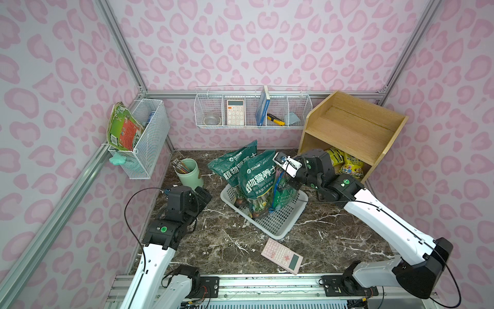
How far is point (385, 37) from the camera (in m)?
0.803
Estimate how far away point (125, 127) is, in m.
0.754
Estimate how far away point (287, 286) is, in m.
0.762
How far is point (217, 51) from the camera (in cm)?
84.4
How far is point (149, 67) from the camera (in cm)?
88.2
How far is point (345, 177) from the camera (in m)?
0.517
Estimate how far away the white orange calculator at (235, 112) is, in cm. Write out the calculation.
Real size ≈ 12.8 cm
Endpoints: (235, 99), (235, 125)
Apparent size = 125 - 99 = 26 px
Focal length ≈ 190 px
Depth = focal length · real size / apparent size = 190 · 12.8 / 26 = 93.5 cm
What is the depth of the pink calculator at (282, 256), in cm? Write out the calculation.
Real size ≈ 8.0 cm
Endpoints: (277, 264), (288, 247)
Apparent size = √((288 - 277)² + (264 - 247)²) = 20 px
Depth = focal length · real size / apparent size = 190 · 8.0 / 20 = 76.0 cm
